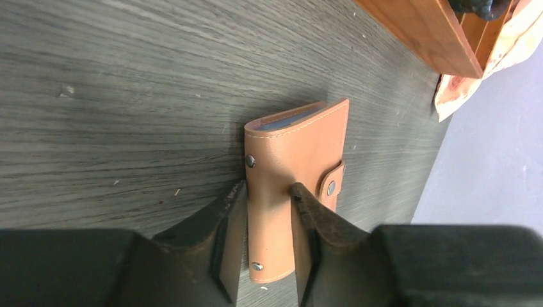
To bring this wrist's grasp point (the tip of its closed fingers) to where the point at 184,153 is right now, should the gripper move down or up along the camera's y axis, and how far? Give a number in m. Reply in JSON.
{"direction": "up", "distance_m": 0.019}

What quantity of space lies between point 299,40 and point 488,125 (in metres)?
0.50

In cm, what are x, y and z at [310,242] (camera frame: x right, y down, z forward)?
(1.0, 2.1, 6.7)

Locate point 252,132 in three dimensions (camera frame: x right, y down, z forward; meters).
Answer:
(-0.008, -0.010, 0.124)

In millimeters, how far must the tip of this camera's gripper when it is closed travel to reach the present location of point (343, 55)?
102

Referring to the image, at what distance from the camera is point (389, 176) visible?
34.4 centimetres

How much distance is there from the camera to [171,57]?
0.10 m

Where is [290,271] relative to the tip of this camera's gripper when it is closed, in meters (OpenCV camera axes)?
(0.015, 0.057, 0.029)

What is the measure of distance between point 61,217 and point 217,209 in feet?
0.17

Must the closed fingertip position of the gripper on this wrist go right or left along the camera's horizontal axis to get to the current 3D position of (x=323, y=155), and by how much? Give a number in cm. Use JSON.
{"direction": "right", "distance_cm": 3.2}

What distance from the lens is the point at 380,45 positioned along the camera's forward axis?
21.3 cm

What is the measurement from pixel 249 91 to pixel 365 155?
0.552 feet

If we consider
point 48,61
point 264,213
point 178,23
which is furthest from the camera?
point 264,213

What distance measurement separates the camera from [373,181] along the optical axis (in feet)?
1.00

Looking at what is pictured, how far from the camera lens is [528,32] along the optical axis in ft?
1.23

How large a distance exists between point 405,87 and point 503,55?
0.682ft

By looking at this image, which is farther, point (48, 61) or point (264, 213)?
point (264, 213)

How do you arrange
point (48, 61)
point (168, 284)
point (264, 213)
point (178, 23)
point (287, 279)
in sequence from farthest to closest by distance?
point (287, 279) → point (264, 213) → point (178, 23) → point (48, 61) → point (168, 284)

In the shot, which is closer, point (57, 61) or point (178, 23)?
point (57, 61)

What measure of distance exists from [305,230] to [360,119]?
0.17m

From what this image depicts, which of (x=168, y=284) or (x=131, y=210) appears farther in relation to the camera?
(x=131, y=210)

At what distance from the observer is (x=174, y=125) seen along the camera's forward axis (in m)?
0.11

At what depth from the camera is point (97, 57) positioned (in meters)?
0.08

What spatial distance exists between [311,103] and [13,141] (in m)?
0.13

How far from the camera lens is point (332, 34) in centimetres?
16.5

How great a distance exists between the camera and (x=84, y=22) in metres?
0.08

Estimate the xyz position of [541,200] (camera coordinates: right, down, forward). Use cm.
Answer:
(44.0, 7.4, 44.6)
